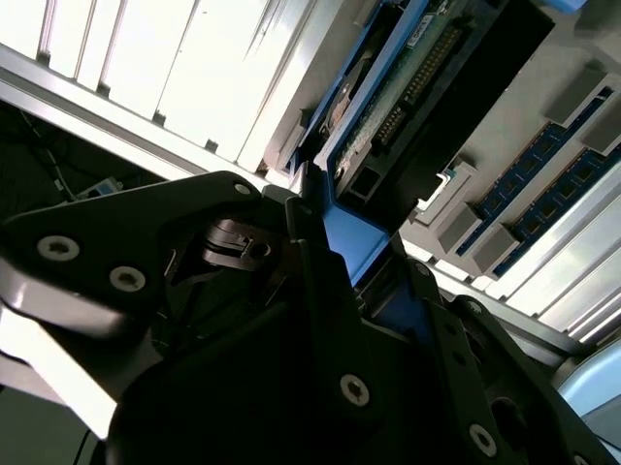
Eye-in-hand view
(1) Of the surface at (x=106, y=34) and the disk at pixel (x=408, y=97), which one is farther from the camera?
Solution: I think the surface at (x=106, y=34).
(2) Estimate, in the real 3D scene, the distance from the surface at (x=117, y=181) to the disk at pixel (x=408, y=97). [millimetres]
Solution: About 1228 millimetres, straight-line.
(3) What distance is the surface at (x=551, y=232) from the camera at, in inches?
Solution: It's roughly 12 inches from the lens.
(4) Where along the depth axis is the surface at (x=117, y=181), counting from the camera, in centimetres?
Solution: Somewhere near 117 centimetres.
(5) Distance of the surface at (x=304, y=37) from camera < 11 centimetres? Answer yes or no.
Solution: No.
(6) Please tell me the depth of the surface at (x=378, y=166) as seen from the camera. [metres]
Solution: Maybe 0.12 metres.
